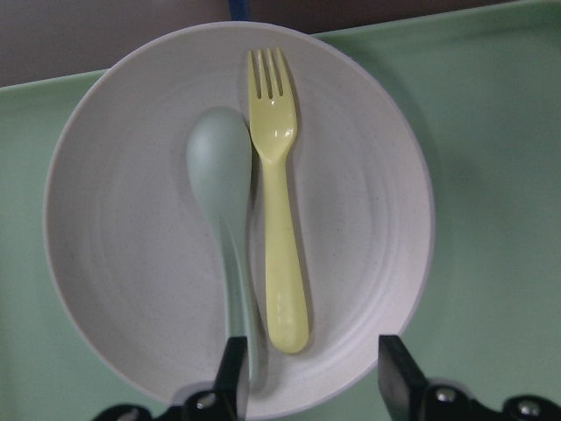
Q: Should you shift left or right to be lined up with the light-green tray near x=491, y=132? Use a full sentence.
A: Relative to the gripper, the light-green tray near x=491, y=132 is on the right.
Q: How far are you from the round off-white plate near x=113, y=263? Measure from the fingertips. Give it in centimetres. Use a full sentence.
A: From the fingertips, the distance to the round off-white plate near x=113, y=263 comes to 13.4cm.
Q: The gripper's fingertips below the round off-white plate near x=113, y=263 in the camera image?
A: Yes.
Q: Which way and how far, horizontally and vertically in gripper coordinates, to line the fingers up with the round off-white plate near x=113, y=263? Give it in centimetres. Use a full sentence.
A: The in-plane displacement from the gripper axis to the round off-white plate near x=113, y=263 amounts to 11.0cm left and 2.0cm up.
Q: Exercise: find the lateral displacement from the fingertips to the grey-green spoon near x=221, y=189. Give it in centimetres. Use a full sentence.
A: Compared with the fingertips, the grey-green spoon near x=221, y=189 sits off to the side by 4.5cm left.
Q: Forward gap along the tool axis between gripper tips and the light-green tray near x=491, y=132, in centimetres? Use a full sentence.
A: The forward distance from the fingertips along the tool axis to the light-green tray near x=491, y=132 is 6.7cm.
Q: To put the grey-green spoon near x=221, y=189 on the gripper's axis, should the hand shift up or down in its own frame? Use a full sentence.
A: To aim directly at the grey-green spoon near x=221, y=189, the end effector must shift, in its own frame, up.
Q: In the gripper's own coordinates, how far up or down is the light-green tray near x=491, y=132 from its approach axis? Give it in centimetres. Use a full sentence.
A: The gripper's vertical error to the light-green tray near x=491, y=132, expressed in its own frame, is 9.4cm up.
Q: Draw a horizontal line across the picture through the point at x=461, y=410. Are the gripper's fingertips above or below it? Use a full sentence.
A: The gripper's fingertips appear above the point at x=461, y=410 in the picture.
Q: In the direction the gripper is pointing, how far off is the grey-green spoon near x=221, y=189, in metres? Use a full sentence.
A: The forward offset of the grey-green spoon near x=221, y=189 from the gripper's fingertips along the tool axis is 0.061m.
